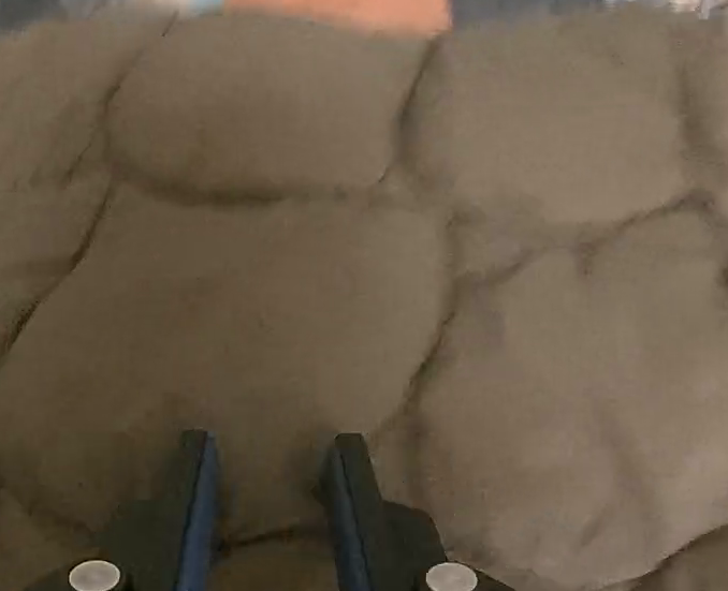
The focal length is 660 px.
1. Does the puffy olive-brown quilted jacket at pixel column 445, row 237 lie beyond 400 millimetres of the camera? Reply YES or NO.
NO
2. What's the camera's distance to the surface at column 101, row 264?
~164 millimetres
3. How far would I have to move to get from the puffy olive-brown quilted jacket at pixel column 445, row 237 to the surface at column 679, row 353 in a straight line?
~71 millimetres
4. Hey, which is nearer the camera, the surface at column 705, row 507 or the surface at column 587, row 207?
The surface at column 705, row 507
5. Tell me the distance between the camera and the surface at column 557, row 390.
~151 millimetres
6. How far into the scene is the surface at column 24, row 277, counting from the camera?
~165 millimetres
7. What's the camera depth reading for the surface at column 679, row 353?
~156 millimetres
